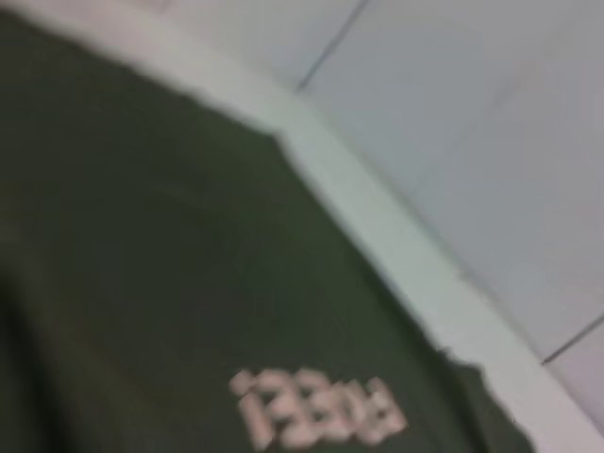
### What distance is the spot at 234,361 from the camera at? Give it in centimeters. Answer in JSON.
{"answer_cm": 37.7}

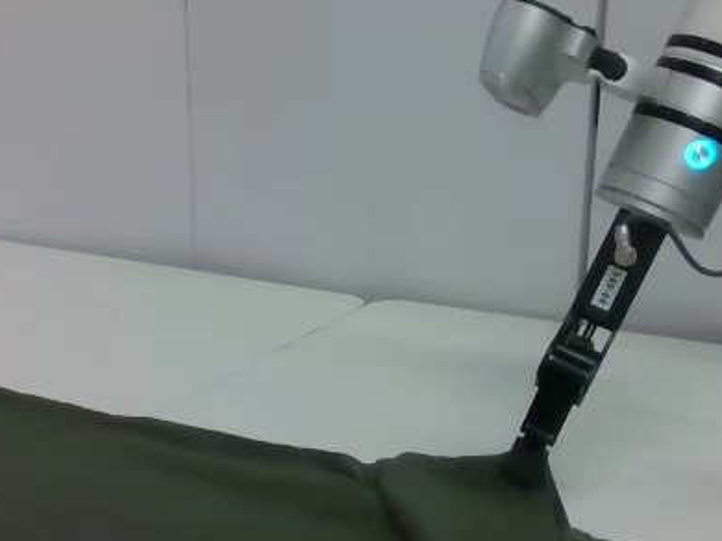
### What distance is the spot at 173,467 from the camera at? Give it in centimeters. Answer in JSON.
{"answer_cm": 59.8}

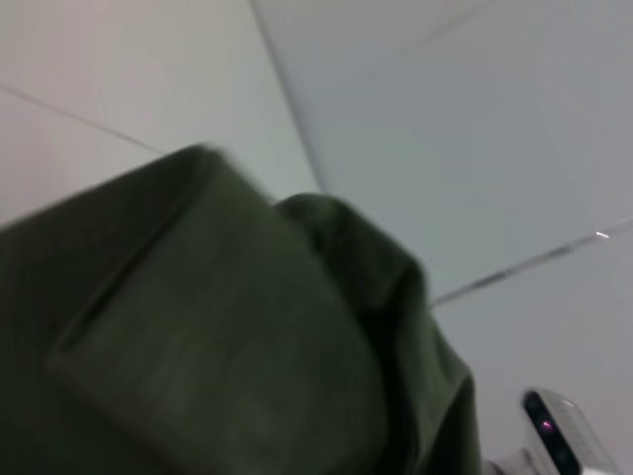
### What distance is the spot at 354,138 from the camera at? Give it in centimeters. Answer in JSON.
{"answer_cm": 85.7}

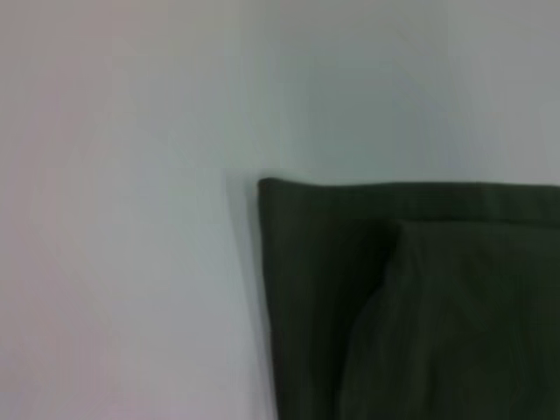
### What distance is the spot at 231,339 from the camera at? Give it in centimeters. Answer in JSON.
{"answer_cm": 22.8}

